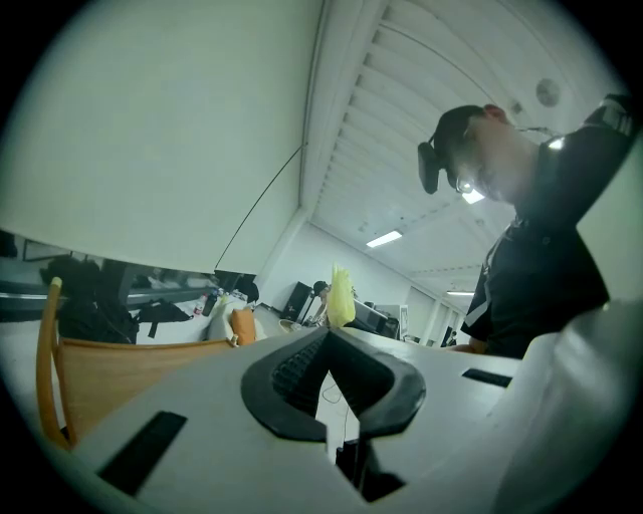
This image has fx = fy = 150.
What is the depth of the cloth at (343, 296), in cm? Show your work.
True size ≈ 3.3 cm
Endpoints: (327, 296), (353, 296)
Size in the image = 353 − 327 = 26 px
Depth = focal length × true size / size in the image = 150 × 3.3 / 26 = 19.0 cm
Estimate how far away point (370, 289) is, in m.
4.211
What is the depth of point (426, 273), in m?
3.963
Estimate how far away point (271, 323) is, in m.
2.850
